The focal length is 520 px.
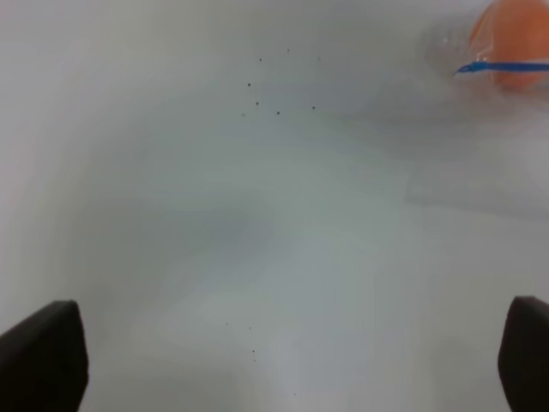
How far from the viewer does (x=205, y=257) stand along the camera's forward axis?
0.424 metres

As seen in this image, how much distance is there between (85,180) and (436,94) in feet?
1.106

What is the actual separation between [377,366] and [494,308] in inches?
3.74

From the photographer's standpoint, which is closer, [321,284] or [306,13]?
[321,284]

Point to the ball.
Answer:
[515,35]

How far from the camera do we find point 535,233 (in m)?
0.409

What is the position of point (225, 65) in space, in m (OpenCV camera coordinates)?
(-0.049, -0.138, 0.526)

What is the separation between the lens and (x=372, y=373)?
0.356 meters

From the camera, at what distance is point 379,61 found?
0.525m

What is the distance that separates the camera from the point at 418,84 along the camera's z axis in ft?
1.675

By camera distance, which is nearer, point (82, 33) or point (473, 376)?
point (473, 376)

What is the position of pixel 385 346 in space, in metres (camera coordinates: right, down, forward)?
(0.078, 0.100, 0.367)

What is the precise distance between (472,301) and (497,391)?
2.53 inches

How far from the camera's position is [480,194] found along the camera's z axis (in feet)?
1.431

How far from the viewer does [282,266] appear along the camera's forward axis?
1.353ft

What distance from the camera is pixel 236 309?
394 mm

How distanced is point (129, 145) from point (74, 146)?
5.1 cm
